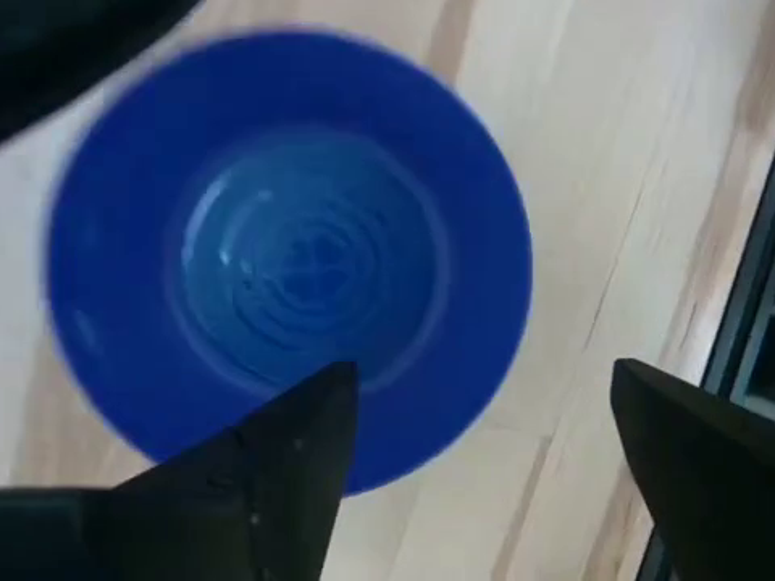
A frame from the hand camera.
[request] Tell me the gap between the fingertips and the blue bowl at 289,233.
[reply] 4.1 inches
